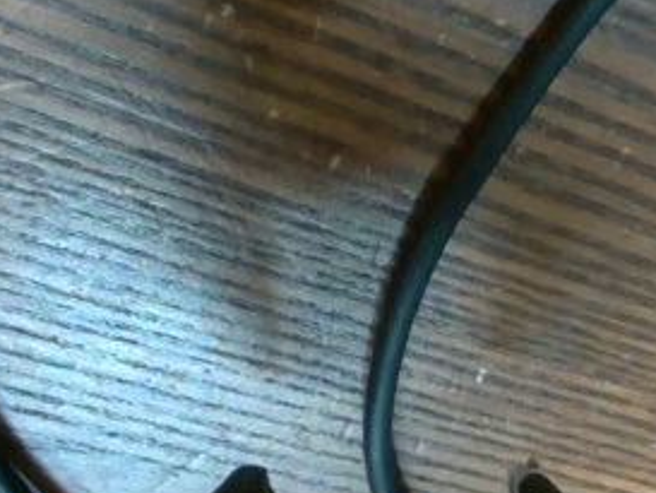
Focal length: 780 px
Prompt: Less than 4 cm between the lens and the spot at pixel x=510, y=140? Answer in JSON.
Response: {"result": false}

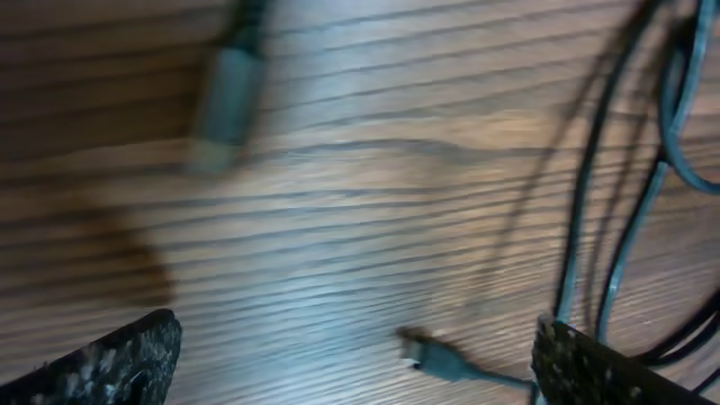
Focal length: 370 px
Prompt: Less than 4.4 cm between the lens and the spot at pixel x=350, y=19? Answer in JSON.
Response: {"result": false}

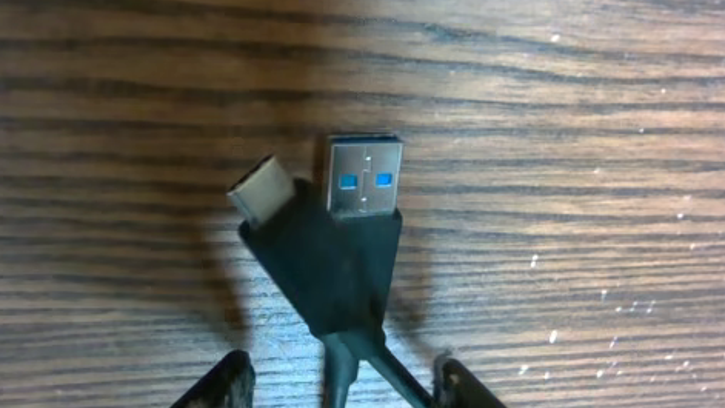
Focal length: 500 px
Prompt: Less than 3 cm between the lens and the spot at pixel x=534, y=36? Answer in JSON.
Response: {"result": false}

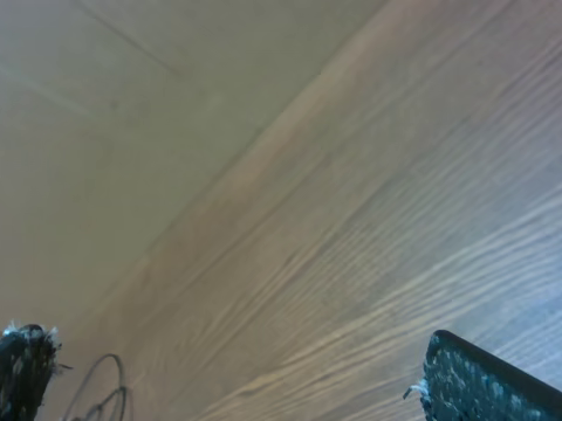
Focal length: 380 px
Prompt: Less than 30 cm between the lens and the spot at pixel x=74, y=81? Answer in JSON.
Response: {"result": false}

